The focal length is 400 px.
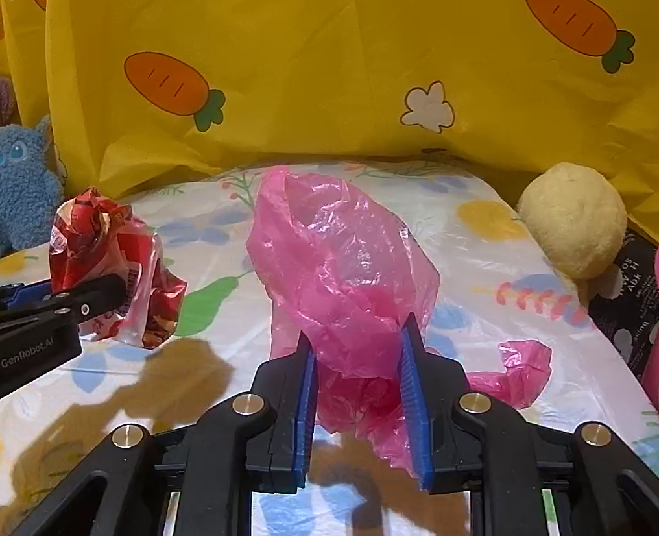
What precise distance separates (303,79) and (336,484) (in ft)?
1.32

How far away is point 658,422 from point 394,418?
0.20 meters

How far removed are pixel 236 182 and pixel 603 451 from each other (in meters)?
0.50

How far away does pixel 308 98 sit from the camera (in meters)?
0.44

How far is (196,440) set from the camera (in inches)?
2.68

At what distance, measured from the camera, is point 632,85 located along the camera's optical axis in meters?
0.40

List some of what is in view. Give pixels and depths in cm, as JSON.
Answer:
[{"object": "pink plastic bag", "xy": [348, 275], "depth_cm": 9.7}, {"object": "snack wrapper", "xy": [115, 262], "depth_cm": 19.2}, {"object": "floral sheet", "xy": [497, 223], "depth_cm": 38.3}]

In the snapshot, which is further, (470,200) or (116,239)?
(470,200)

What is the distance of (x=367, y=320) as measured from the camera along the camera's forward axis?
0.308 feet

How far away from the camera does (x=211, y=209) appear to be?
48.4 cm

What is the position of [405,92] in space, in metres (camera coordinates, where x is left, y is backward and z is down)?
(-0.080, -0.396, -0.188)

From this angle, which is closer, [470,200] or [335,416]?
[335,416]

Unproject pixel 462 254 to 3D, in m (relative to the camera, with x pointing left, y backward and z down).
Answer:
(-0.121, -0.351, -0.012)

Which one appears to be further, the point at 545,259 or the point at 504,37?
the point at 504,37

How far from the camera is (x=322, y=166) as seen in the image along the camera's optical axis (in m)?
0.51

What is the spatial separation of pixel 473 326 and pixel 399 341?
206mm

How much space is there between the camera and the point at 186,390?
25.9 centimetres

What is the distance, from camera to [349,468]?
203 millimetres
